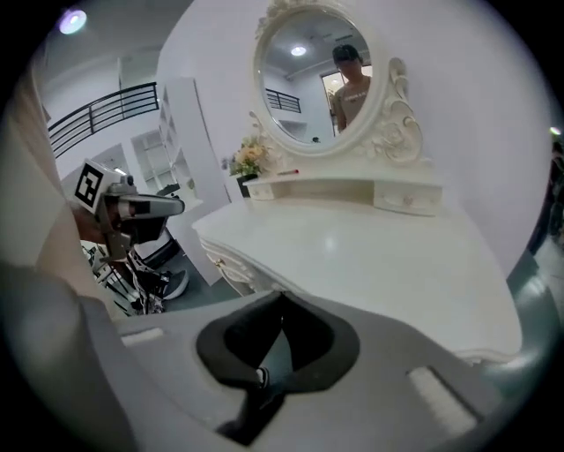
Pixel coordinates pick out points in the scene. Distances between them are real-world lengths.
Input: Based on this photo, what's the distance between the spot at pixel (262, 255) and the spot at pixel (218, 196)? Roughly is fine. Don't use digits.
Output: One hundred nine centimetres
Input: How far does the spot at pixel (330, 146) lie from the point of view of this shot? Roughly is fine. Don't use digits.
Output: Forty-two centimetres
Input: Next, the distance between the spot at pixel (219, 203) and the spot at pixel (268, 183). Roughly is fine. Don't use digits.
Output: Eighty-two centimetres
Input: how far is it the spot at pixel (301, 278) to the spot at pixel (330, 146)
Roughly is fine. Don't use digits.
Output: Forty-four centimetres
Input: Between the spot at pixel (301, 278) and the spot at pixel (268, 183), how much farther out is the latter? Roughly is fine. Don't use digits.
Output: Thirty-six centimetres
